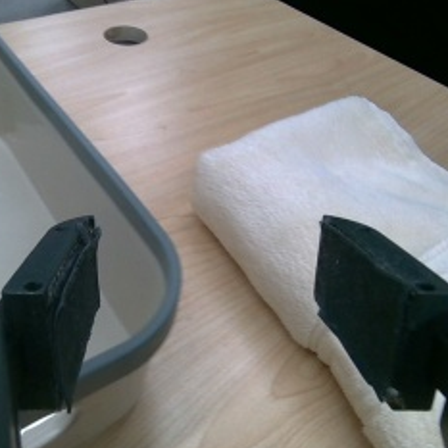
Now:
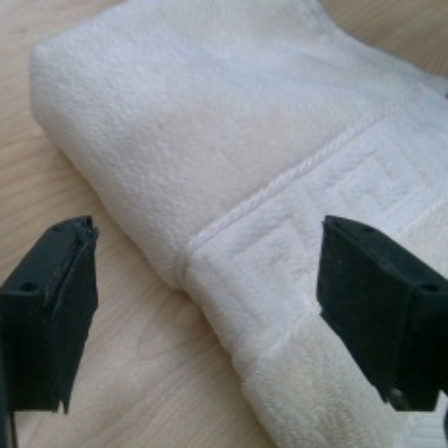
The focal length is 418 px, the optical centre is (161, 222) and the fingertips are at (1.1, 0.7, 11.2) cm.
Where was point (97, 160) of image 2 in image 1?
[253, 245]
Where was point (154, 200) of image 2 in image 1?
[302, 280]
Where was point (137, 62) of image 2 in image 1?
[285, 177]
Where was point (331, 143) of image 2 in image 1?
[430, 251]
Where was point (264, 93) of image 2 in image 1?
[378, 208]
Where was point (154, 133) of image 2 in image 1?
[302, 232]
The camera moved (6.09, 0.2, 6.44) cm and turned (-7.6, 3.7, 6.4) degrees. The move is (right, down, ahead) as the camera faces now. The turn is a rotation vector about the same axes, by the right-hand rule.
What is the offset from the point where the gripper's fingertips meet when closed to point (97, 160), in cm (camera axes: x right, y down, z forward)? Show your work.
Match in image 1: (253, 245)
Lens distortion: small
With the camera's turn undone = (253, 245) rotated by (7.6, -3.7, -6.4) degrees = (224, 181)
Shift in x = 224 - 97 = 127 px
Pixels from centre = 224 - 161 = 63 px
Depth = (focal length · move right - pixels from centre · move ahead) / shift = (418 · 6.09 - 63 · 6.44) / 127 = (2545.62 - 405.72) / 127 = 2139.9 / 127 = 16.8 cm
Right of the camera = (x - centre x) · depth / focal length = (97 - 161) · 16.8 / 418 = -2.6 cm
Down from the camera = (y - centre y) · depth / focal length = (160 - 222) · 16.8 / 418 = -2.5 cm
From the fingertips = (right, down, depth) - fingertips = (-2.6, -2.5, 16.8) - (1.1, 0.7, 11.2) = (-3.7, -3.2, 5.6) cm
Between the fingers? no
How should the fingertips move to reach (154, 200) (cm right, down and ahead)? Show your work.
Match in image 1: (302, 280)
Lens distortion: small
With the camera's turn undone = (302, 280) rotated by (7.6, -3.7, -6.4) degrees = (274, 210)
Shift in x = 274 - 154 = 120 px
Pixels from centre = 274 - 161 = 113 px
Depth = (focal length · move right - pixels from centre · move ahead) / shift = (418 · 6.09 - 113 · 6.44) / 120 = (2545.62 - 727.72) / 120 = 1817.9 / 120 = 15.1 cm
Right of the camera = (x - centre x) · depth / focal length = (154 - 161) · 15.1 / 418 = -0.3 cm
Down from the camera = (y - centre y) · depth / focal length = (200 - 222) · 15.1 / 418 = -0.8 cm
From the fingertips = (right, down, depth) - fingertips = (-0.3, -0.8, 15.1) - (1.1, 0.7, 11.2) = (-1.4, -1.5, 3.9) cm
Between the fingers? no
